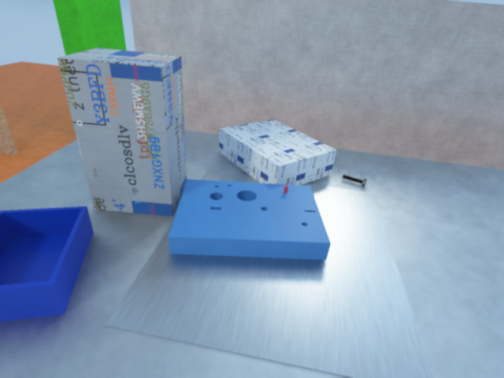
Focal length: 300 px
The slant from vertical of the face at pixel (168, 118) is 0 deg.
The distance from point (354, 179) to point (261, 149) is 18 centimetres.
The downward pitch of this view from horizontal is 31 deg.
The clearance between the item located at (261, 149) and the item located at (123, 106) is 11 centimetres.
